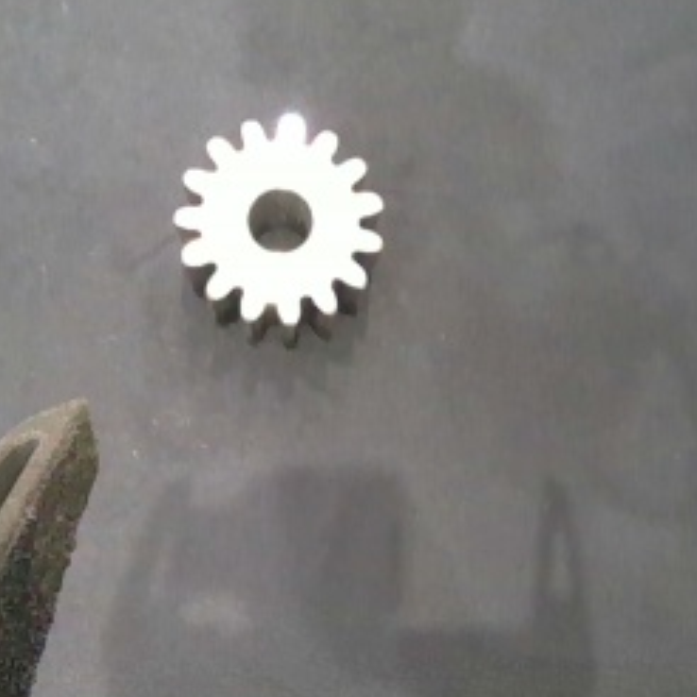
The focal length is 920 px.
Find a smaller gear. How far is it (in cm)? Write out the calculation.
Location: (324, 245)
Endpoints: (226, 320), (329, 131)
Size in pixels = sqrt((329 - 226)**2 + (320 - 131)**2) = 215 px
Actual size ~ 5.5 cm
Depth = focal length * actual size / size in pixels = 920 * 5.5 / 215 = 23.5 cm
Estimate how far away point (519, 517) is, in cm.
25.6
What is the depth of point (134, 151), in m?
0.247
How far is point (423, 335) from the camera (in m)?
0.254
